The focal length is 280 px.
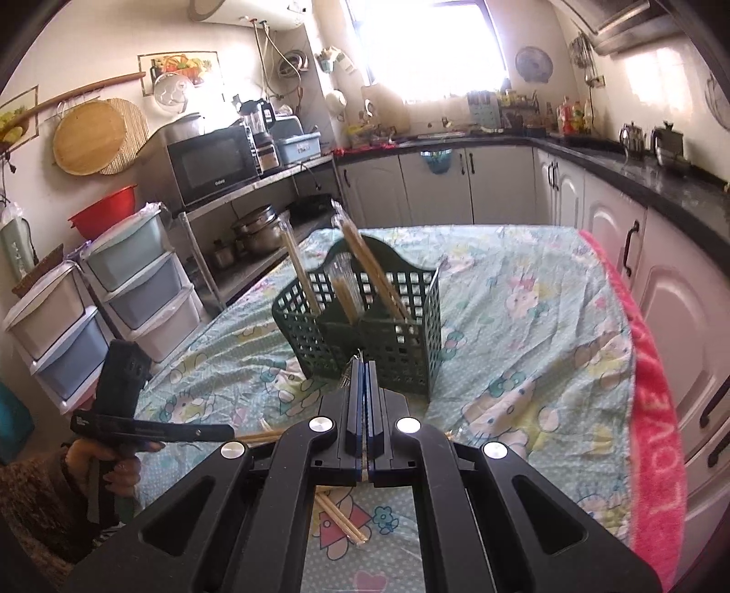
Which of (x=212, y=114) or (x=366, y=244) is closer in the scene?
(x=366, y=244)

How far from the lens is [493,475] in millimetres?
55

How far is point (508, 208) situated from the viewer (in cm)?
146.1

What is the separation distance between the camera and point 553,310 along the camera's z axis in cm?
33.4

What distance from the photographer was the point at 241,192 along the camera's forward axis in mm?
1026

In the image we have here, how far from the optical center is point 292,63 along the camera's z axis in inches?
55.87

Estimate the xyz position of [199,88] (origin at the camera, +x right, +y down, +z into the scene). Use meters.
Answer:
(-0.920, -1.191, 1.031)

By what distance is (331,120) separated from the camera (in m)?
1.78

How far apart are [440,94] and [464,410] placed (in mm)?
2231

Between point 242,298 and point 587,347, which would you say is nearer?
point 587,347

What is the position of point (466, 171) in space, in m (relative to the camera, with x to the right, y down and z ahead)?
(0.606, -0.750, 1.429)

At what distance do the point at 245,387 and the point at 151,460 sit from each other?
0.19m

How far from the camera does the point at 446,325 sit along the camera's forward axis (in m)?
0.38

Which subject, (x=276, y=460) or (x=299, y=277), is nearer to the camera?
(x=276, y=460)

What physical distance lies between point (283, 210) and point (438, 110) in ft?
4.54

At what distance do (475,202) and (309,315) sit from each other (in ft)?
5.12

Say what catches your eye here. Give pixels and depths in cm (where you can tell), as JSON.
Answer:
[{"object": "pink towel", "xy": [653, 411]}, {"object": "dark green mesh utensil holder", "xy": [365, 329]}, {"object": "microwave", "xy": [210, 160], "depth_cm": 87.3}, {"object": "pale blue cartoon cloth", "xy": [525, 310], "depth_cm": 35.3}]

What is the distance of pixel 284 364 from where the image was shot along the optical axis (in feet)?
1.26
